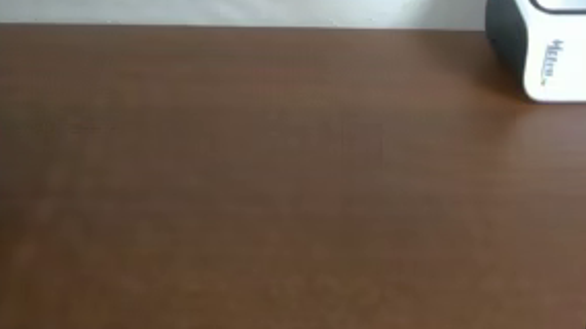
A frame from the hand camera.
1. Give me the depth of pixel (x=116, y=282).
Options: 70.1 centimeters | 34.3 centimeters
34.3 centimeters
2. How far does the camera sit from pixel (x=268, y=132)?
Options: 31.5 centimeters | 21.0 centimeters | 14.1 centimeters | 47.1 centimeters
47.1 centimeters
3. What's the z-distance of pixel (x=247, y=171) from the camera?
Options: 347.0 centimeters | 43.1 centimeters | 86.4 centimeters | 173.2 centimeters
43.1 centimeters
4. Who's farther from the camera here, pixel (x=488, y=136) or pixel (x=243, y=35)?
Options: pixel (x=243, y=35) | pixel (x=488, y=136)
pixel (x=243, y=35)
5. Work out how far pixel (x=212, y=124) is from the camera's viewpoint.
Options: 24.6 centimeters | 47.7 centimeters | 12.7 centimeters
47.7 centimeters
